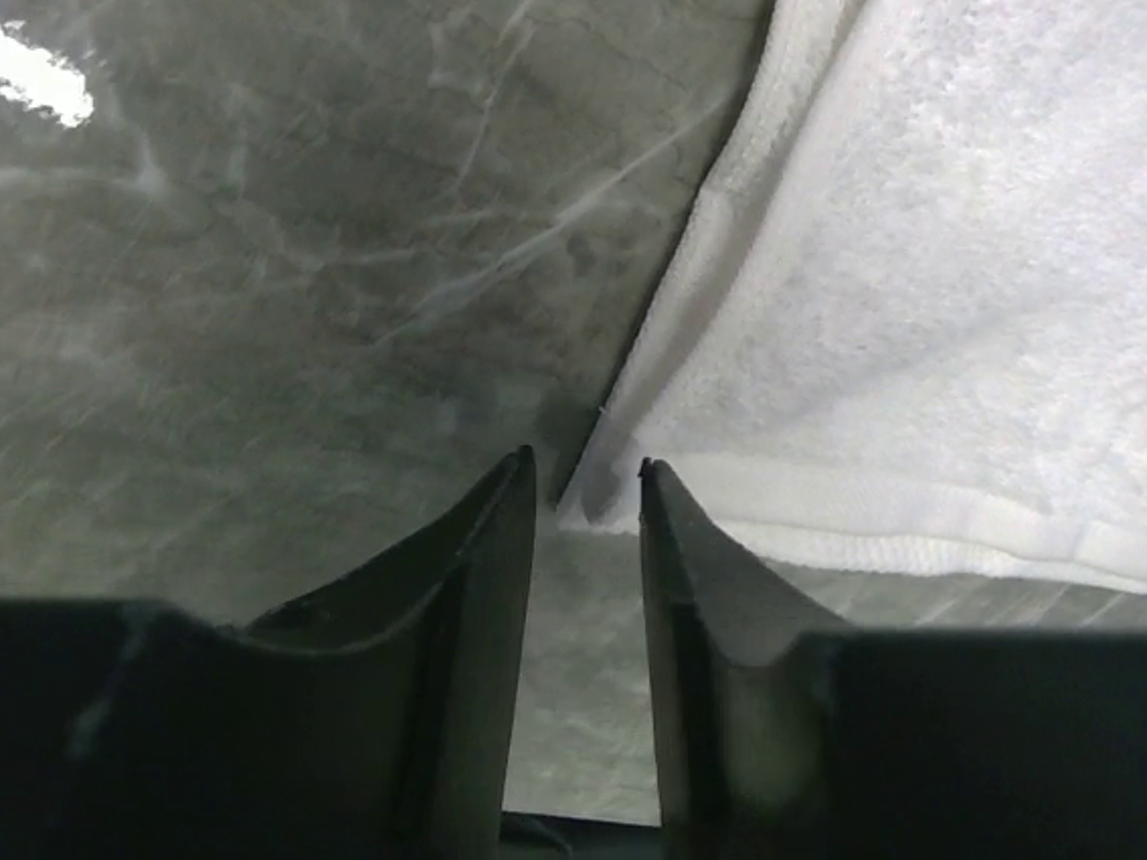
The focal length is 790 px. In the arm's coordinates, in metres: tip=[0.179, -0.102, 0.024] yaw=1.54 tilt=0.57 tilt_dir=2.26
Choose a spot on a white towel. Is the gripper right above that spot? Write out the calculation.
White towel: at (955, 334)
Going straight down, the gripper lands at: (549, 421)
Error right in the image ~ 0.096 m
Error up in the image ~ 0.007 m
Image right, in the arm's axes = (cos(yaw), sin(yaw)) = (cos(1.54), sin(1.54)) = (0.031, 1.000)
Image up, in the arm's axes = (-sin(yaw), cos(yaw)) = (-1.000, 0.031)
Move = error right * image right + error up * image up = 0.096 * (0.031, 1.000) + 0.007 * (-1.000, 0.031) = (-0.004, 0.096) m
Goal = tip + move = (0.179, -0.102) + (-0.004, 0.096) = (0.175, -0.006) m
Length of the move = sqrt((-0.004)**2 + 0.096**2) = 0.096 m
Lined up (within 0.02 m)? 0.096 >= 0.02, so no
